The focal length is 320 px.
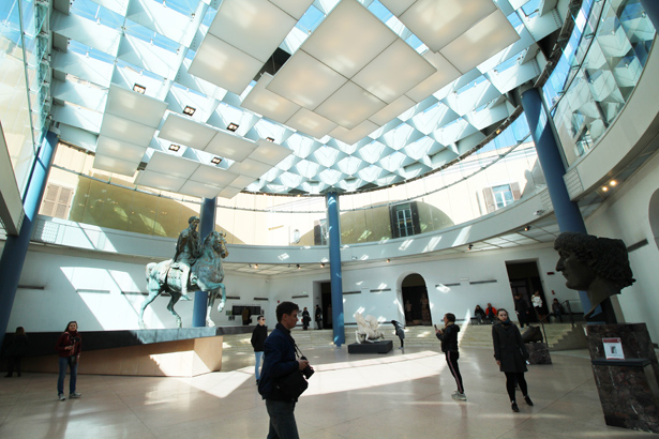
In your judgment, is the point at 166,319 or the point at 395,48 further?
the point at 166,319

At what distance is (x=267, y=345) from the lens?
91.3 inches

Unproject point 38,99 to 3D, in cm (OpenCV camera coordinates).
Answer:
(-875, -362, 965)

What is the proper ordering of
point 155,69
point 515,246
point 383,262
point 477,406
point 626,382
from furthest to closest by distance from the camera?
point 383,262
point 515,246
point 155,69
point 477,406
point 626,382

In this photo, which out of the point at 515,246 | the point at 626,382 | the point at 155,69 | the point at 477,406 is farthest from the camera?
the point at 515,246

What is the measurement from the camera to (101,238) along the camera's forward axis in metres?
14.1

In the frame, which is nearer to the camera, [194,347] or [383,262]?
[194,347]

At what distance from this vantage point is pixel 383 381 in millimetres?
6801

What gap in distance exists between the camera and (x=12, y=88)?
6.36m

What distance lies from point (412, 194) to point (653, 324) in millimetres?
12290

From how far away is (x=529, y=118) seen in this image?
10703 millimetres

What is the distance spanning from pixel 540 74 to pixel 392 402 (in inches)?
418

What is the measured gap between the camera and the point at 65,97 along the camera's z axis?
34.6 feet

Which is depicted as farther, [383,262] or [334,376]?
[383,262]

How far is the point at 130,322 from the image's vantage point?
15477 mm

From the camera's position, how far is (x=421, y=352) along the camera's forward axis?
12.1m

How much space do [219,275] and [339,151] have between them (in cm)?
870

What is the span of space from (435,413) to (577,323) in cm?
1072

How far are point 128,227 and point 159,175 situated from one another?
4.47m

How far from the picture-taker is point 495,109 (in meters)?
13.4

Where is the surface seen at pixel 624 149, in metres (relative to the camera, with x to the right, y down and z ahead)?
(5.94, -1.42, 6.48)

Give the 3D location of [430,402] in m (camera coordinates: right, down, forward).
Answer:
(1.55, 2.80, 4.93)

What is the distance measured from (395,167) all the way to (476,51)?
915 centimetres
